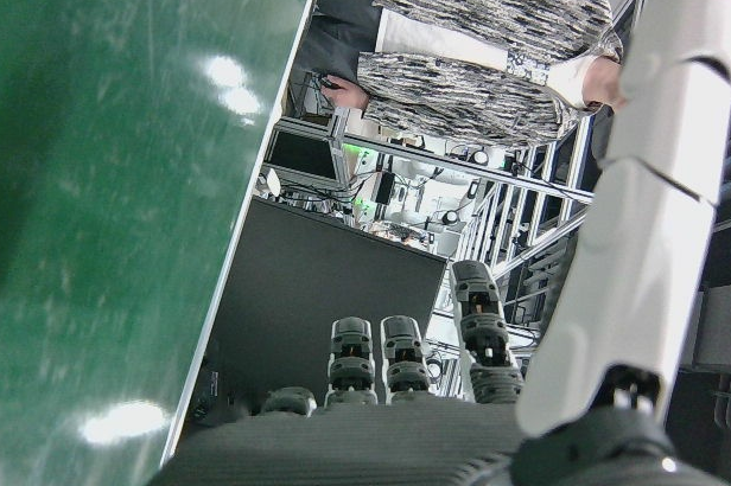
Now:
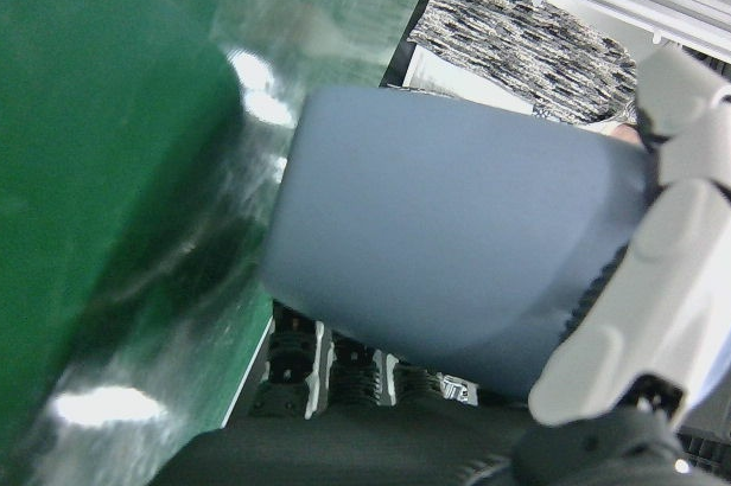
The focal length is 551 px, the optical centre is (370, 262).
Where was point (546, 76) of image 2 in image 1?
[516, 20]
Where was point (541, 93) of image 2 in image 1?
[514, 37]
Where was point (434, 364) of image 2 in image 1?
moved
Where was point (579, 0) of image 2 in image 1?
out of view
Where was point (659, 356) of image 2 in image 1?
moved
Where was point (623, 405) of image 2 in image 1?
on the gripper
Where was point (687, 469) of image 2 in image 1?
on the gripper
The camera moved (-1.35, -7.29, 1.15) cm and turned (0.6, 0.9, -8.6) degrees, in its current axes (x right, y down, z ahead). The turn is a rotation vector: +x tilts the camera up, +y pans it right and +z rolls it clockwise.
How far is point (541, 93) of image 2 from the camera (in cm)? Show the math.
Same point in image 1: (514, 37)
Lens distortion: small
Without the rotation = (514, 37) rotated by (-0.6, -0.9, 8.6) degrees = (536, 68)
Shift in y = 68 − 93 = -25 px
Pixels from centre = 68 − 262 = -194 px
Depth = (focal length × move down − pixels from centre × move ahead) ÷ shift = (551 × (-7.29) − (-194) × 1.15) ÷ (-25) = (-4016.79 − (-223.1)) ÷ (-25) = -3793.69 ÷ (-25) = 151.7 cm
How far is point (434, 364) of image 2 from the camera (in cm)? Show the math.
Same point in image 1: it moved, so can't triangulate
Estimated depth ≈ 14.4 cm
